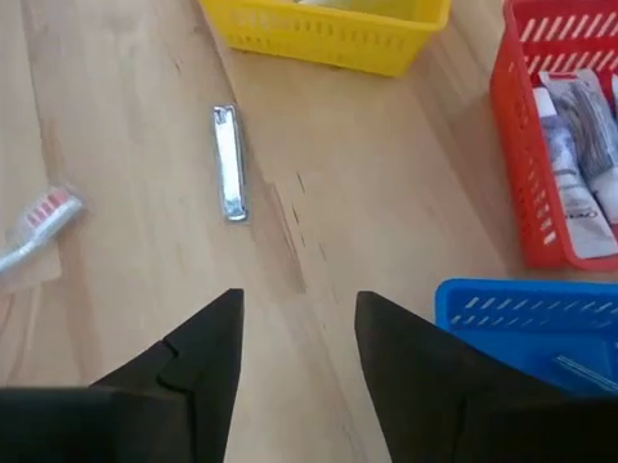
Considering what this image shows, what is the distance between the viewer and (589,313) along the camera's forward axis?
206mm

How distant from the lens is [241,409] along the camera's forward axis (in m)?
0.221

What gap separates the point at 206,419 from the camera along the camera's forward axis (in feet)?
0.220

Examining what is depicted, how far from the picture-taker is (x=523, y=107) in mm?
228

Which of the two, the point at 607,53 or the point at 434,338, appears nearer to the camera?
the point at 434,338

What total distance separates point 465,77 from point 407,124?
0.178 feet

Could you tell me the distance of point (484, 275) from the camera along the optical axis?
9.67 inches

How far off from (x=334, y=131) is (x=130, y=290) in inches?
6.42

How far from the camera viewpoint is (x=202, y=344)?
2.83 inches

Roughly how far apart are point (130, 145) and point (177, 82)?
0.190ft

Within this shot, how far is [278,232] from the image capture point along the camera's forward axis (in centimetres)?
25.4

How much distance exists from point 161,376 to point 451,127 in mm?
261

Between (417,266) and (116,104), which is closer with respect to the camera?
(417,266)

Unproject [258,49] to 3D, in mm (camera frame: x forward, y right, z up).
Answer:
(291, -36, 128)

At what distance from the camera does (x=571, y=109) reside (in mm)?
260

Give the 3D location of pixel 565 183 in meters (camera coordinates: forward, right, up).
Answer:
(0.242, 0.140, 0.026)

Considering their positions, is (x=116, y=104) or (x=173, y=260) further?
(x=116, y=104)

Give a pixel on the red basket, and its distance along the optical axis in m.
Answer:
(529, 153), 0.224 m
